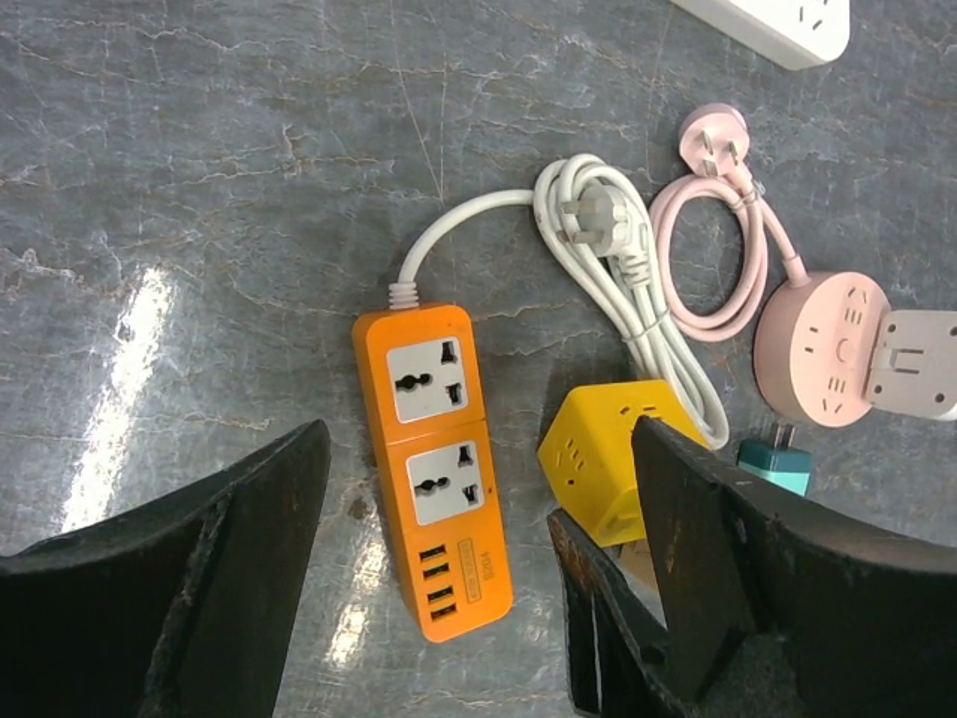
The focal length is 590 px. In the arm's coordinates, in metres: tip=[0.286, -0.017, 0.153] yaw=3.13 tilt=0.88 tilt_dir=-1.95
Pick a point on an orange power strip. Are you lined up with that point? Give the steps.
Orange power strip: at (416, 359)
Spot straight below the gripper: (380, 386)
Error right in the picture ~ 0.017 m
Error up in the picture ~ 0.011 m
Picture right, in the arm's axes = (cos(yaw), sin(yaw)) = (cos(3.13), sin(3.13)) = (-1.000, 0.012)
Picture up, in the arm's axes = (-sin(yaw), cos(yaw)) = (-0.012, -1.000)
Move = error right * picture right + error up * picture up = 0.017 * (-1.000, 0.012) + 0.011 * (-0.012, -1.000) = (-0.017, -0.011) m
Goal = tip + move = (0.286, -0.017) + (-0.017, -0.011) = (0.269, -0.028) m
Length of the move = sqrt((-0.017)**2 + (-0.011)**2) = 0.02025 m
Lined up (within 0.02 m)? 0.02025 >= 0.02, so no
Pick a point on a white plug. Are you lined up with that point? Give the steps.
White plug: at (912, 380)
Spot straight below the gripper: (380, 386)
Error right in the picture ~ 0.318 m
Error up in the picture ~ -0.011 m
Picture right, in the arm's axes = (cos(yaw), sin(yaw)) = (cos(3.13), sin(3.13)) = (-1.000, 0.012)
Picture up, in the arm's axes = (-sin(yaw), cos(yaw)) = (-0.012, -1.000)
Move = error right * picture right + error up * picture up = 0.318 * (-1.000, 0.012) + (-0.011) * (-0.012, -1.000) = (-0.318, 0.015) m
Goal = tip + move = (0.286, -0.017) + (-0.318, 0.015) = (-0.032, -0.002) m
Length of the move = sqrt((-0.318)**2 + 0.015**2) = 0.318 m
Lined up (within 0.02 m)? 0.318 >= 0.02, so no
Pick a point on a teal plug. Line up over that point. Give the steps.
Teal plug: at (772, 459)
Spot straight below the gripper: (380, 386)
Error right in the picture ~ 0.248 m
Error up in the picture ~ -0.061 m
Picture right, in the arm's axes = (cos(yaw), sin(yaw)) = (cos(3.13), sin(3.13)) = (-1.000, 0.012)
Picture up, in the arm's axes = (-sin(yaw), cos(yaw)) = (-0.012, -1.000)
Move = error right * picture right + error up * picture up = 0.248 * (-1.000, 0.012) + (-0.061) * (-0.012, -1.000) = (-0.247, 0.064) m
Goal = tip + move = (0.286, -0.017) + (-0.247, 0.064) = (0.039, 0.047) m
Length of the move = sqrt((-0.247)**2 + 0.064**2) = 0.255 m
Already lined up (within 0.02 m)? 0.255 >= 0.02, so no
